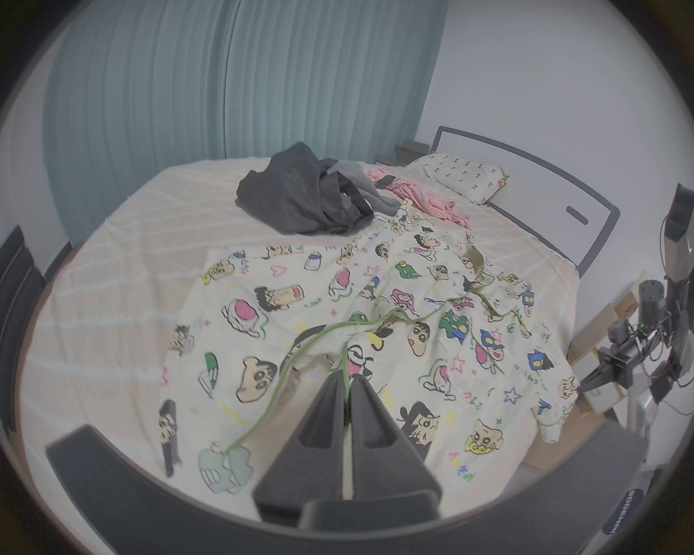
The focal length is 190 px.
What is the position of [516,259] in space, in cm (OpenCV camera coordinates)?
(56.3, -6.1, 48.5)

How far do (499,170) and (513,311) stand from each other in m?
1.241

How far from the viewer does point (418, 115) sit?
1439mm

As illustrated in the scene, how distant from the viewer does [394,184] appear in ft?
2.305

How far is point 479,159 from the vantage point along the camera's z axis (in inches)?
41.35

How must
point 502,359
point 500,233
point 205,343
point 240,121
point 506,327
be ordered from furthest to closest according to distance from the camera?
point 240,121
point 500,233
point 506,327
point 502,359
point 205,343

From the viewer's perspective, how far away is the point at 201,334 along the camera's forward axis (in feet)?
0.548

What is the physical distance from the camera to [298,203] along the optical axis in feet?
1.084

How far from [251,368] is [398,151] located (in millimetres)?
2112

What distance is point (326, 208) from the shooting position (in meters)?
0.342

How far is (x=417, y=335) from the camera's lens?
0.208m

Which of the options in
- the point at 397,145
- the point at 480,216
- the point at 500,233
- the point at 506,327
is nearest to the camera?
the point at 506,327

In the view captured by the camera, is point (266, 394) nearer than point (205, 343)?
Yes

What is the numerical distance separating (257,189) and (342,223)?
0.671 ft

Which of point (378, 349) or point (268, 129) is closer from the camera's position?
point (378, 349)

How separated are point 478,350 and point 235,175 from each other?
856mm

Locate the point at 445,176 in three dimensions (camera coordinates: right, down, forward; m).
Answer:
(0.668, -0.674, 1.071)

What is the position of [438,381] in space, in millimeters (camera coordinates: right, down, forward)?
(94, 106, 165)

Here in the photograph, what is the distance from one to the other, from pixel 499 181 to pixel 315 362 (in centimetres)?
146.7

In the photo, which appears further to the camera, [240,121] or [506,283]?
[240,121]

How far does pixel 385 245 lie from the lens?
329 millimetres

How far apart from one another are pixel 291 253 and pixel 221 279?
0.358 feet

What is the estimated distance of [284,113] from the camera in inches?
40.18
